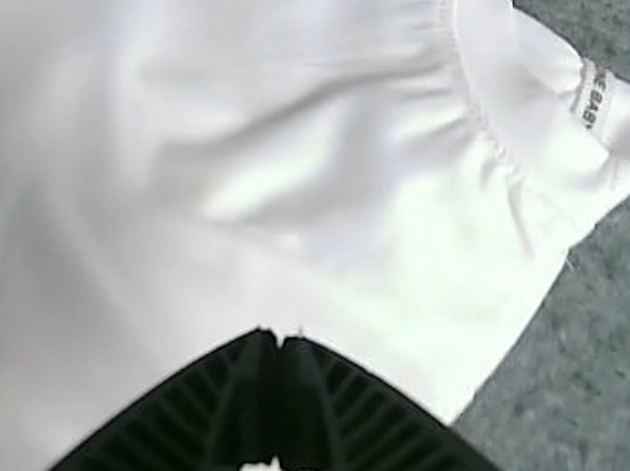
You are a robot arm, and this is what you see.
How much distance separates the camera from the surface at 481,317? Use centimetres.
23.7cm, roughly.
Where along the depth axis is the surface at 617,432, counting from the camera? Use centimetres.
The surface at 617,432 sits about 23.6cm away.
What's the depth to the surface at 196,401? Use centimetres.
Roughly 11.4cm.
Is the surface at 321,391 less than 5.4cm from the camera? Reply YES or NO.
NO
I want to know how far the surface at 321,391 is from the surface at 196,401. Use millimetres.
I'd say 17mm.
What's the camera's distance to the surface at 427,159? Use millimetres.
About 242mm.
